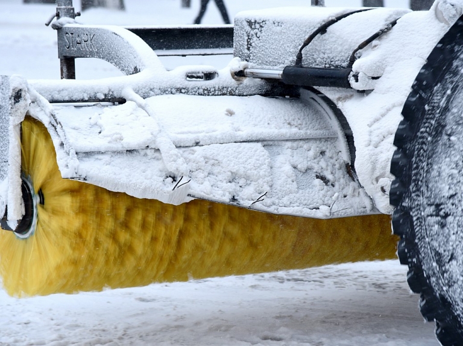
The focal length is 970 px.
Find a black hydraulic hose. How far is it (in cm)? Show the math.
Pixel: (322, 31)
Endpoints: (294, 64), (372, 8)
Size in the image = sqrt((372 - 294)^2 + (64 - 8)^2) = 96 px
True size: about 36.0 cm
Depth = focal length * true size / size in the image = 970 * 36.0 / 96 = 363.8 cm
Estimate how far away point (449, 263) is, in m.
3.16
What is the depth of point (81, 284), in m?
3.60
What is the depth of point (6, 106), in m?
3.42
